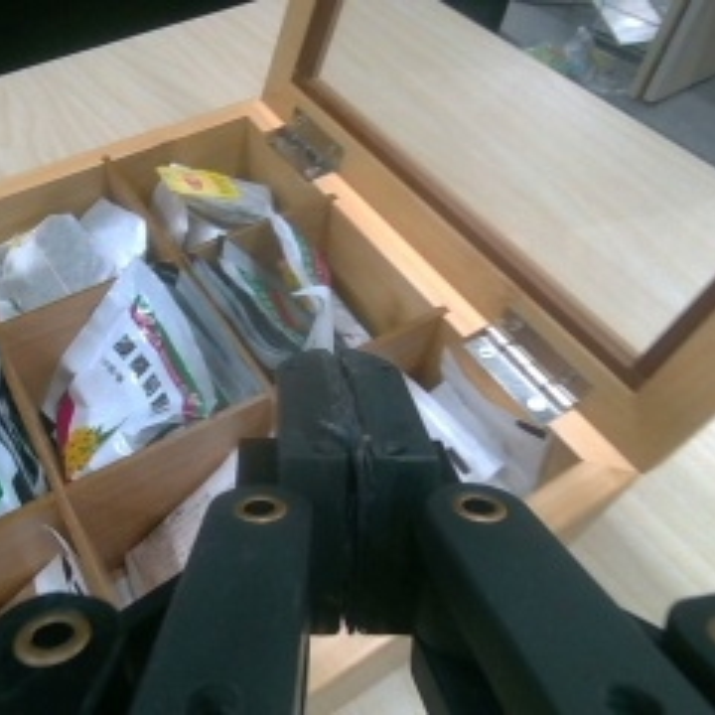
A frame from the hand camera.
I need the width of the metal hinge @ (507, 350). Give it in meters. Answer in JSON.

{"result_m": 0.020}

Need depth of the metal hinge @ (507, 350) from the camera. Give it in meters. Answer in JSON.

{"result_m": 0.218}

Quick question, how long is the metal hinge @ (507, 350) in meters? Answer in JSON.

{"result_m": 0.037}

